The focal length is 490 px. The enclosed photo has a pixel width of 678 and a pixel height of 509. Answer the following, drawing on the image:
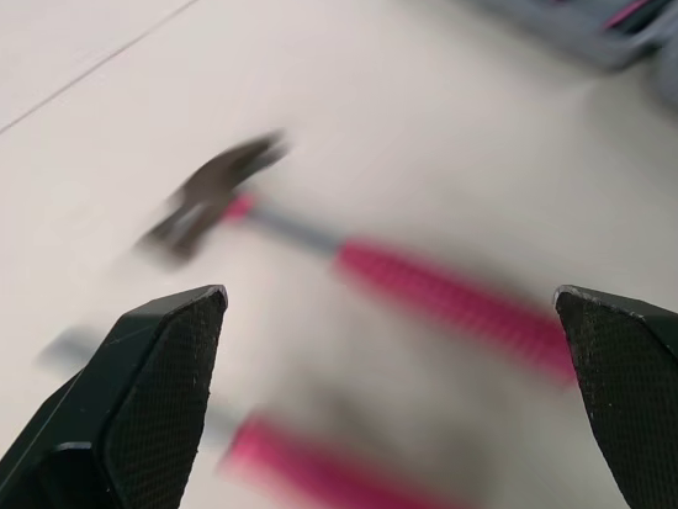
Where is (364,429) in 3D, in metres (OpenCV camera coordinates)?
(0.009, 0.059, 0.163)

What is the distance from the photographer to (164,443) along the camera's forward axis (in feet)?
0.232

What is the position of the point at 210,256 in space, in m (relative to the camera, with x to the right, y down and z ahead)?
(-0.054, 0.001, 0.204)

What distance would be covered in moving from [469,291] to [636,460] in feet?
0.370

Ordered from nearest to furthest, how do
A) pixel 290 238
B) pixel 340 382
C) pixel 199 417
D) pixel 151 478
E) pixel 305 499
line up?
pixel 151 478, pixel 199 417, pixel 305 499, pixel 340 382, pixel 290 238

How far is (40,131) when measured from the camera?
0.254m

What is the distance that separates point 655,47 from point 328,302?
0.647 feet

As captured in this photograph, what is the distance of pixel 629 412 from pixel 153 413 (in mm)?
72

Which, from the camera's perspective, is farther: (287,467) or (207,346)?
(287,467)

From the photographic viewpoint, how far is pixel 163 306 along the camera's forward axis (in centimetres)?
8.1

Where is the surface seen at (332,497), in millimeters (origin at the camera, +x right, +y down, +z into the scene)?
(-2, 76, 149)

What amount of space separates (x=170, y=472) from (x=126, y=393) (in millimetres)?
19

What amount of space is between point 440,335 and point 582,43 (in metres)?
0.163

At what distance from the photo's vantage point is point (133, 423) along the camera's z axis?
0.203 ft

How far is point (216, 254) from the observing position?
0.205 m

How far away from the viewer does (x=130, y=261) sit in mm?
207

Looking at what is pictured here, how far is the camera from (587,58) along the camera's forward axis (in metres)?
0.234

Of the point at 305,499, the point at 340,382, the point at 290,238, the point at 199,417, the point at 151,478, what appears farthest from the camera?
the point at 290,238

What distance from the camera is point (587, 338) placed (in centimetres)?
8.9

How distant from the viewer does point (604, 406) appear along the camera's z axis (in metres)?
0.082

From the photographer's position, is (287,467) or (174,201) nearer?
(287,467)

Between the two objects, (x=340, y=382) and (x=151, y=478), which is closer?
(x=151, y=478)
